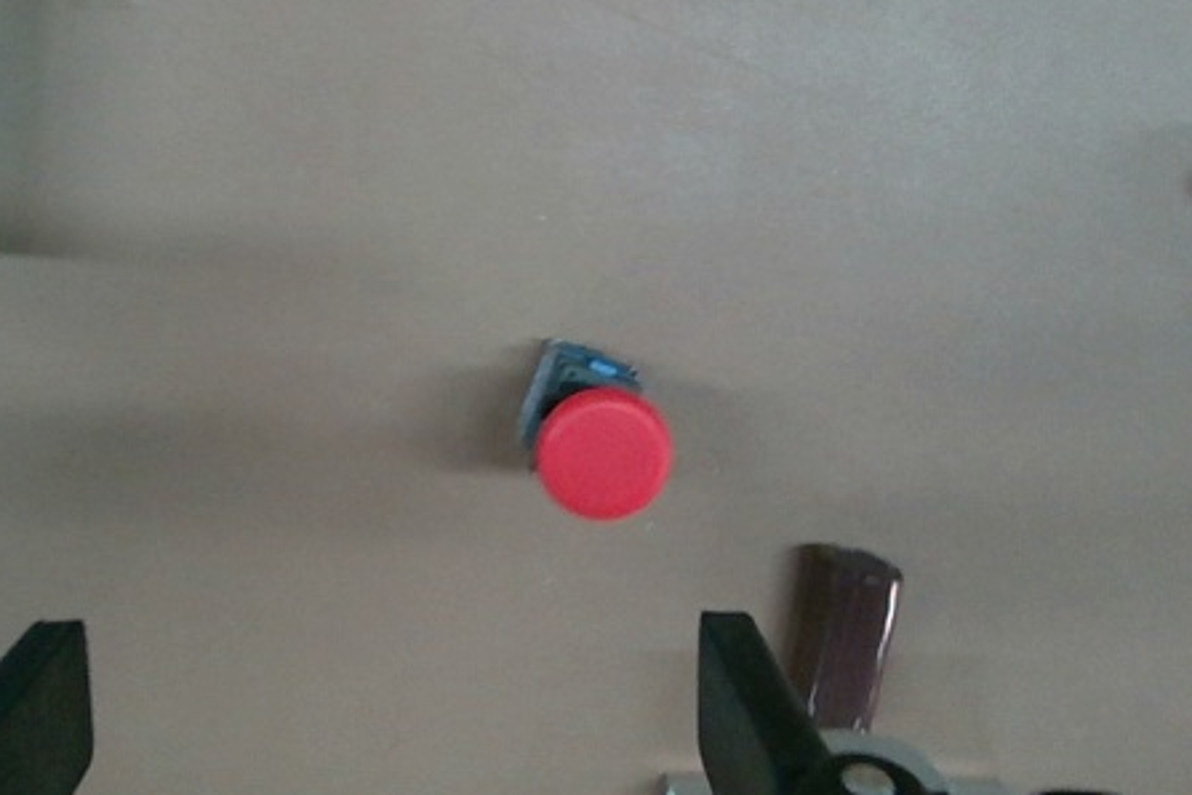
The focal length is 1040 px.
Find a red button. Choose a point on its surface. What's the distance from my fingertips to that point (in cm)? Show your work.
Where the fingertips would meet: at (399, 639), depth ≈ 16.4 cm
Red button: at (606, 449), depth ≈ 30.7 cm
Ahead = object depth - fingertip depth = 30.7 - 16.4 = 14.3 cm
Right of the fingertips ≈ 5.3 cm
Down from the fingertips ≈ -0.3 cm
Total distance = √(ahead² + right² + down²) = √(14.3² + 5.3² + (-0.3)²) = 15.3 cm
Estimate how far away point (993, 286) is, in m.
0.37
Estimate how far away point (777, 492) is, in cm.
37.9
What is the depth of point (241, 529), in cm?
37.5
